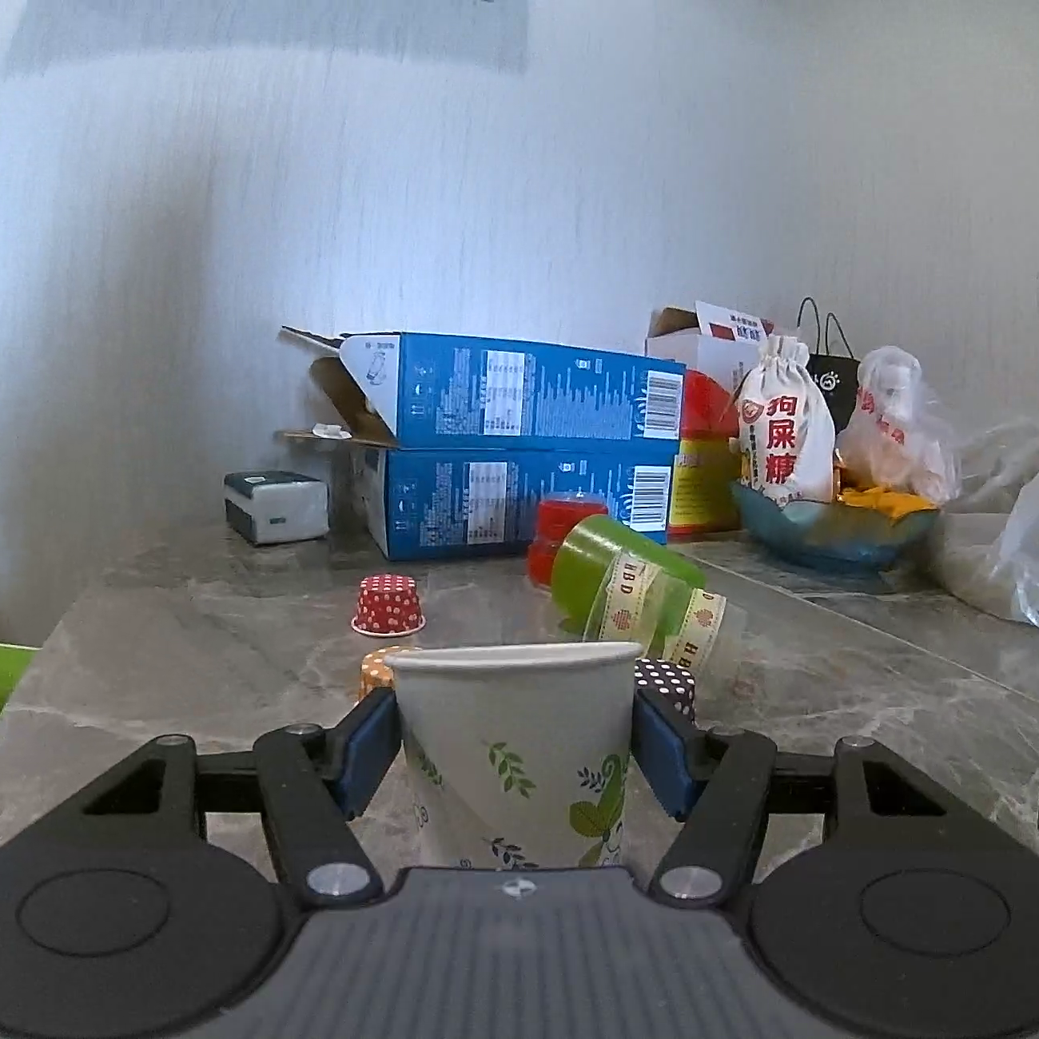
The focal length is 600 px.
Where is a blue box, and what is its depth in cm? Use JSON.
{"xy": [431, 503], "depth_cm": 53.7}
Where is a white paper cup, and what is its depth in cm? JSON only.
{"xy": [515, 738], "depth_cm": 12.0}
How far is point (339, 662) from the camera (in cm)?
33.5
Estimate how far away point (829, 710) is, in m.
0.29
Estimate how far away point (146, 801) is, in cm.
7.8
